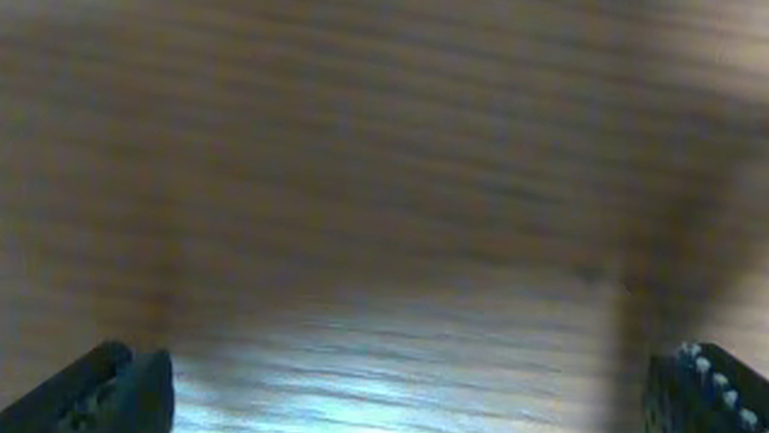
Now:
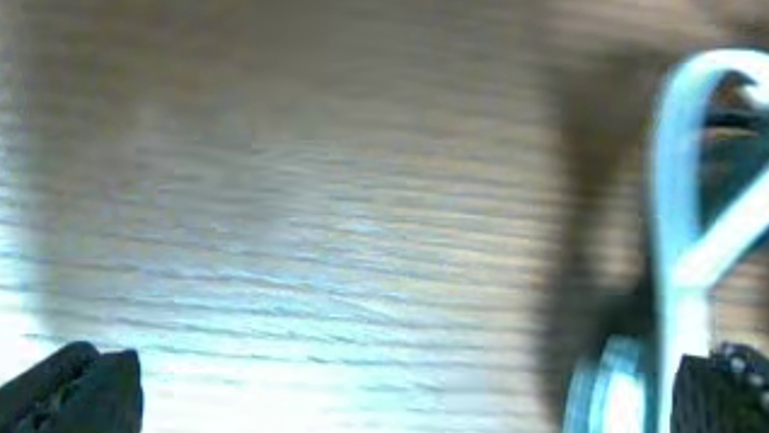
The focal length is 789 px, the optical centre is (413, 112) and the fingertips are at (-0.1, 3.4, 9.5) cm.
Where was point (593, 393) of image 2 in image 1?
out of view
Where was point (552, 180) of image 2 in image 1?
[637, 322]
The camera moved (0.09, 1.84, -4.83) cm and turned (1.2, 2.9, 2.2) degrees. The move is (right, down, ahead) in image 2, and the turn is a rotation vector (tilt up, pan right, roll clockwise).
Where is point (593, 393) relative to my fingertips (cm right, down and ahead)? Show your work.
Same point in image 1: out of view, so can't triangulate
Estimated depth ≈ 16.3 cm
Right of the camera = (x − centre x) × depth ÷ focal length = (593 − 413) × 16.3 ÷ 789 = 3.7 cm
Down from the camera = (y − centre y) × depth ÷ focal length = (393 − 112) × 16.3 ÷ 789 = 5.8 cm
From the fingertips = (right, down, depth) − fingertips = (3.7, 5.8, 16.3) − (-0.1, 3.4, 9.5) = (3.8, 2.4, 6.8) cm
Between the fingers? no
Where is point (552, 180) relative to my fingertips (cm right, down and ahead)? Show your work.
Same point in image 1: (637, 322)
Lens distortion: small
Corrected for the turn = (637, 322) rotated by (-1.2, -2.9, -2.2) degrees = (604, 329)
Parallax in y = 329 − 180 = 149 px
Pixels from centre = 329 − 112 = 217 px
Depth = (focal length × move down − pixels from centre × move ahead) ÷ parallax = (789 × 1.84 − 217 × (-4.83)) ÷ 149 = (1451.76 − (-1048.11)) ÷ 149 = 2499.87 ÷ 149 = 16.8 cm
Right of the camera = (x − centre x) × depth ÷ focal length = (552 − 413) × 16.8 ÷ 789 = 3.0 cm
Down from the camera = (y − centre y) × depth ÷ focal length = (180 − 112) × 16.8 ÷ 789 = 1.4 cm
From the fingertips = (right, down, depth) − fingertips = (3.0, 1.4, 16.8) − (-0.1, 3.4, 9.5) = (3.1, -2.0, 7.3) cm
Between the fingers? no
